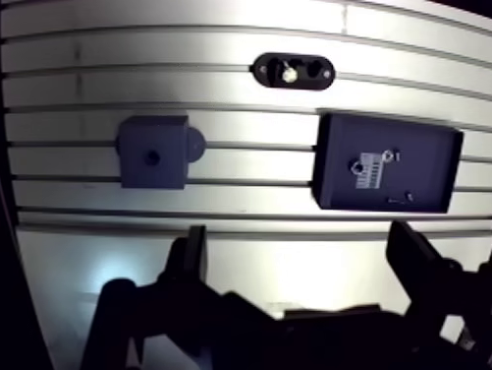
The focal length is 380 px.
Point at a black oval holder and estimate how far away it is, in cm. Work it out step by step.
Position in the image: (262, 70)
Edge pixels: (291, 89), (293, 54)
Apparent span = sqrt((293 - 291)^2 + (89 - 54)^2) = 35 px
Real span: about 4.4 cm
Distance from the camera = focal length * real span / apparent span = 380 * 4.4 / 35 = 47.8 cm
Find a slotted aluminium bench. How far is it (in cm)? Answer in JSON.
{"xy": [63, 202], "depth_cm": 51.0}
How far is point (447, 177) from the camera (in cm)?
50.1
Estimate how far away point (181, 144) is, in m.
0.416
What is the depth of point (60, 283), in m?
0.542
